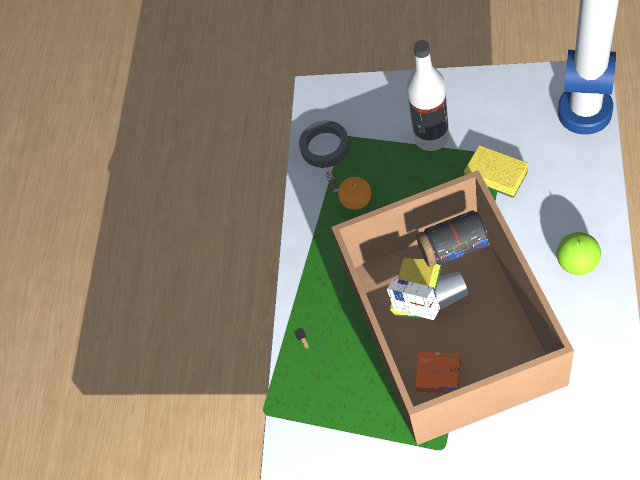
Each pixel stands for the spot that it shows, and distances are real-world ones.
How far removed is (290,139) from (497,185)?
0.476m

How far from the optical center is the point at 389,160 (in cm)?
210.6

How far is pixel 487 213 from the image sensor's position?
187.3 centimetres

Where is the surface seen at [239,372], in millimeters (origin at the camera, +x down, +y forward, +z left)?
(368, 2721, 224)

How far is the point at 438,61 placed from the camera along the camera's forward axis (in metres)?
3.126

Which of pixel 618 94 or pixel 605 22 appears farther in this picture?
pixel 618 94

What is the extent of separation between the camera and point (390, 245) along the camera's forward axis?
1964 mm

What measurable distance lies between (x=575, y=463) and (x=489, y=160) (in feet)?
2.102

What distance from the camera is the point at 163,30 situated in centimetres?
338.2

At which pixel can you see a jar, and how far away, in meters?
[452, 238], 1.791 meters

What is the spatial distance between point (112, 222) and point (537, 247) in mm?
1528

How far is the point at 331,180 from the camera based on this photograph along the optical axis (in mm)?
2089

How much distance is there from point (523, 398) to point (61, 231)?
1756mm

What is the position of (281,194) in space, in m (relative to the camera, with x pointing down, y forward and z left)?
(-0.139, 2.981, 0.117)

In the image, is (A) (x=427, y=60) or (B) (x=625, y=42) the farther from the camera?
(B) (x=625, y=42)

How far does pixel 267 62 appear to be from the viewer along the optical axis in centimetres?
323.8

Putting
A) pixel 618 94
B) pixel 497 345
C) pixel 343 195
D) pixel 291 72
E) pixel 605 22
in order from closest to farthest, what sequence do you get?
1. pixel 605 22
2. pixel 497 345
3. pixel 343 195
4. pixel 618 94
5. pixel 291 72

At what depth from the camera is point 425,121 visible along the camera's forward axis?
200.7cm
